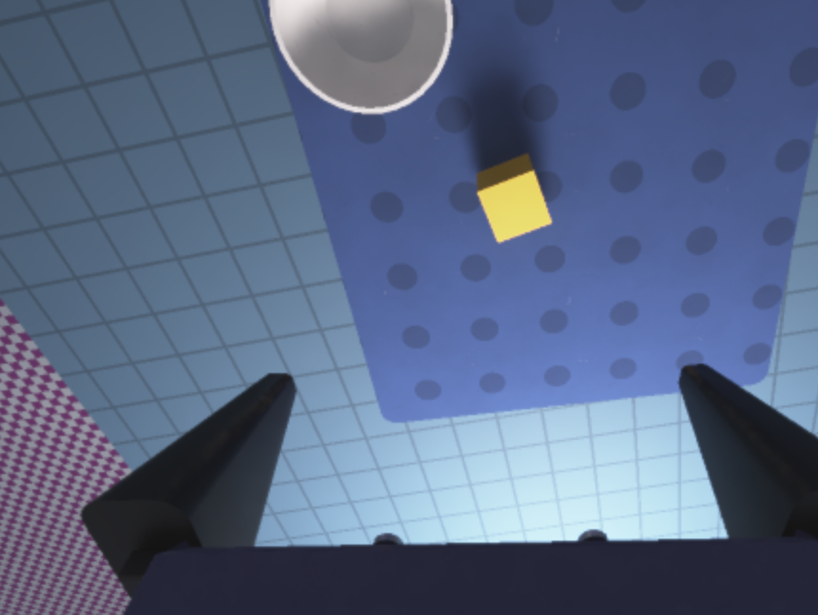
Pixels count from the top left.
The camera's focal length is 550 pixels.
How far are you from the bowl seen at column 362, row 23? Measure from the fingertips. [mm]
approx 274 mm
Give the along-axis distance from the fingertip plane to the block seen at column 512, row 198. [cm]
Roughly 22.4 cm.
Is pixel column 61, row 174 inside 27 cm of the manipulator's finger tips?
nope
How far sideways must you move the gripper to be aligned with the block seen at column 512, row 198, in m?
Around 0.020 m to the right.
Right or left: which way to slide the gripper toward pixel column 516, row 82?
I'm going with right.
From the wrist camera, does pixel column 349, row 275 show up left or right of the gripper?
Left, judging by the image.
